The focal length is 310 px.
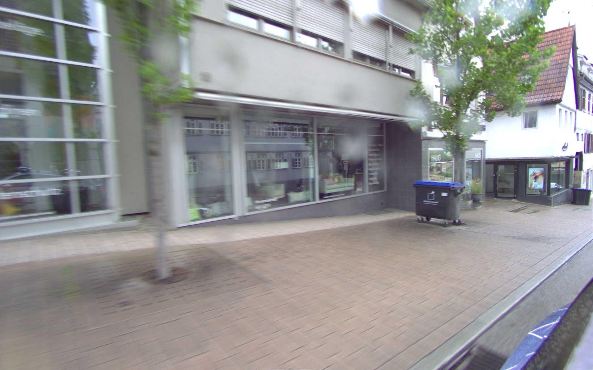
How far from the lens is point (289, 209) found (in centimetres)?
914

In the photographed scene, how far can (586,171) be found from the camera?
23.8m

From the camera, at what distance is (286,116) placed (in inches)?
364

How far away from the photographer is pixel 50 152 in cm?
753

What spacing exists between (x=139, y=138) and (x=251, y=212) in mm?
3287

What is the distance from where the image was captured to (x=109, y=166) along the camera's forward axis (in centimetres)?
641

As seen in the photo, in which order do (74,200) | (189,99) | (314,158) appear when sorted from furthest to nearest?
(314,158)
(74,200)
(189,99)

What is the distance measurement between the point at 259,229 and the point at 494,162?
724 inches

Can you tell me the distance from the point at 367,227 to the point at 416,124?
4.27 meters

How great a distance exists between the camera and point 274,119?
342 inches

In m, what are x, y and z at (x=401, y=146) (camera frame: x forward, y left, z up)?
(12.25, -4.35, 1.35)

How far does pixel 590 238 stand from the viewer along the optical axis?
316 inches

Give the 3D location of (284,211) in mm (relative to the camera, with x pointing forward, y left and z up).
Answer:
(9030, 246, -846)

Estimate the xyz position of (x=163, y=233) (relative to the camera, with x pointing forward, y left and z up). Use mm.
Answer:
(6316, 2666, -1030)

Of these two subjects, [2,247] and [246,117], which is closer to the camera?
[2,247]

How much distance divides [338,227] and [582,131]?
79.5 feet

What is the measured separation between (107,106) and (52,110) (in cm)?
103

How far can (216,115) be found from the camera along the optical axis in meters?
8.15

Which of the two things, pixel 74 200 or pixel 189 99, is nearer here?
pixel 189 99

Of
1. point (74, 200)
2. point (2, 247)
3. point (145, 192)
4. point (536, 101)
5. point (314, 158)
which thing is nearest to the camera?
point (2, 247)

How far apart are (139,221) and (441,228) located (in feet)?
25.8

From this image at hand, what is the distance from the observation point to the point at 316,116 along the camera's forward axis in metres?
10.00

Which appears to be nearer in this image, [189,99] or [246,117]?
[189,99]
